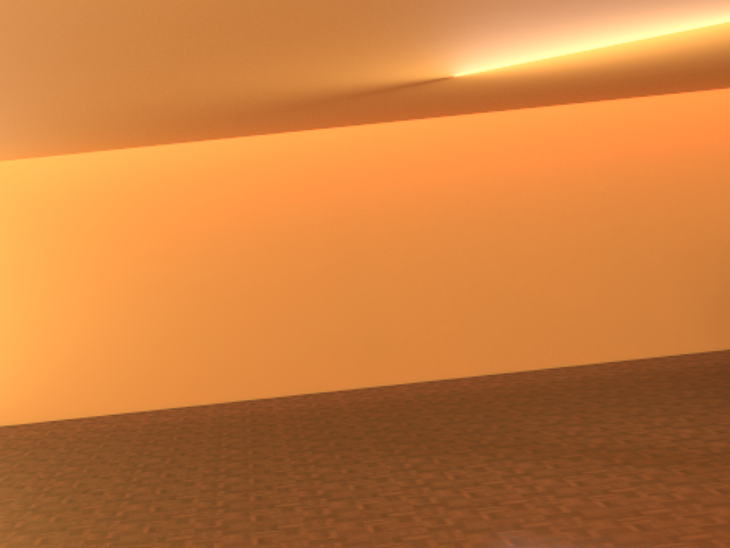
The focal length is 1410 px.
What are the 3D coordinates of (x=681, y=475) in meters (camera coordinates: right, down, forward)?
(1.23, 0.79, 5.49)

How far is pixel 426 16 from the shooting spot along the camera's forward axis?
14.8ft

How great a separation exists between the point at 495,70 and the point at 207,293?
3496 mm

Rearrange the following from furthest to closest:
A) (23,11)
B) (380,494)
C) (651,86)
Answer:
(651,86) → (380,494) → (23,11)

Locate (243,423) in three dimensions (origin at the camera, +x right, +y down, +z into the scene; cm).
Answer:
(-72, 88, 826)

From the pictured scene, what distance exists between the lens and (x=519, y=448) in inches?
255

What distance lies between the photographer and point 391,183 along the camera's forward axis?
9464 mm

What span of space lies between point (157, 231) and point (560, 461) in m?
4.11

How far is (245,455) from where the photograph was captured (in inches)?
277

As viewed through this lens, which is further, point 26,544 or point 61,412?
point 61,412

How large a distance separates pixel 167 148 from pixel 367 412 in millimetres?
2368

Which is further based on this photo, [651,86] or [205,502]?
[651,86]

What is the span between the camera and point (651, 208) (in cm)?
962

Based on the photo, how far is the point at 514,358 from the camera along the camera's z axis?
9571 millimetres

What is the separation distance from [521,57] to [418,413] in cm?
259

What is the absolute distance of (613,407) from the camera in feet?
24.6

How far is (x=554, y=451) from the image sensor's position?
248 inches

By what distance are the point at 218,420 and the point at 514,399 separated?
1.80m

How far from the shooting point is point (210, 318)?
369 inches

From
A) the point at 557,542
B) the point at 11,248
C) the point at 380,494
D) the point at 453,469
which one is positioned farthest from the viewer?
the point at 11,248

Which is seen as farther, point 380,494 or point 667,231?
point 667,231

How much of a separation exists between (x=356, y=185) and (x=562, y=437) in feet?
10.7

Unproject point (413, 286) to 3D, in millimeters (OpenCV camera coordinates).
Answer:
(322, 89, 9494)
